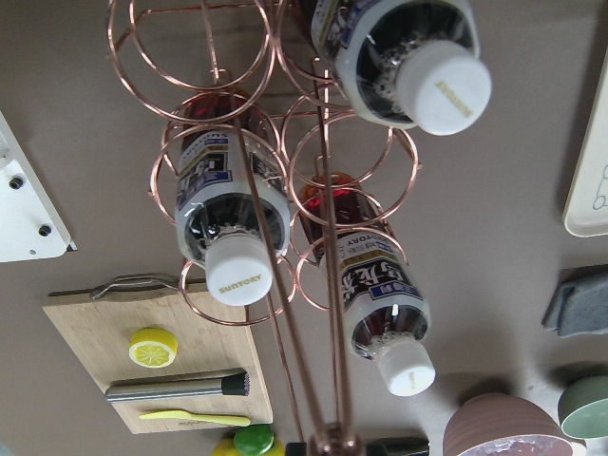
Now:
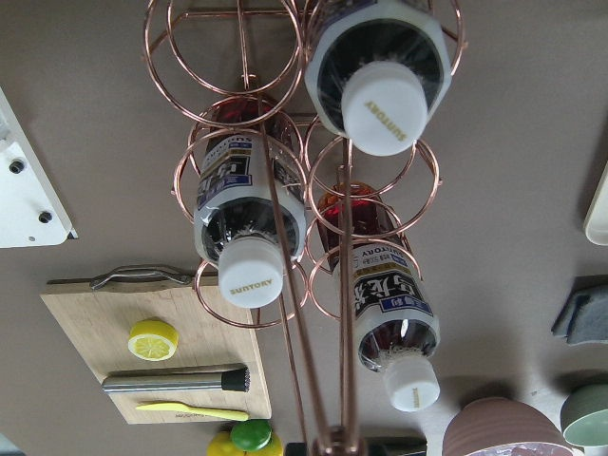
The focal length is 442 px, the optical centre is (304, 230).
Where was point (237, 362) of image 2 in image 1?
[237, 367]
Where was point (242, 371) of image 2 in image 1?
[242, 376]
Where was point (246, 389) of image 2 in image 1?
[246, 393]
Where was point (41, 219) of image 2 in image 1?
[41, 233]
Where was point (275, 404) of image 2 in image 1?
[276, 408]
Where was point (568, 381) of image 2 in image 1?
[563, 374]
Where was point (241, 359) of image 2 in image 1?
[240, 364]
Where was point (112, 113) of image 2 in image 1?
[105, 128]
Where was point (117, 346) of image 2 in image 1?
[118, 354]
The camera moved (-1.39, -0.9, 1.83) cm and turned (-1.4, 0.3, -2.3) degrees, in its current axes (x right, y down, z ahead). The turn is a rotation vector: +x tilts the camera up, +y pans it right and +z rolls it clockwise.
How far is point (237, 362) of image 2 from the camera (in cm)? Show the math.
Match in image 1: (237, 367)
Lens distortion: small
Without the rotation = (237, 367) rotated by (1.4, -0.3, 2.3) degrees = (230, 353)
Shift in y = 353 - 362 = -9 px, too small to triangulate
Depth by eye: about 60.3 cm
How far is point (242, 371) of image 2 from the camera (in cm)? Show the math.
Match in image 1: (242, 376)
Lens distortion: small
Without the rotation = (242, 376) rotated by (1.4, -0.3, 2.3) degrees = (235, 362)
Shift in y = 362 - 371 = -9 px, too small to triangulate
Depth by eye: about 60.2 cm
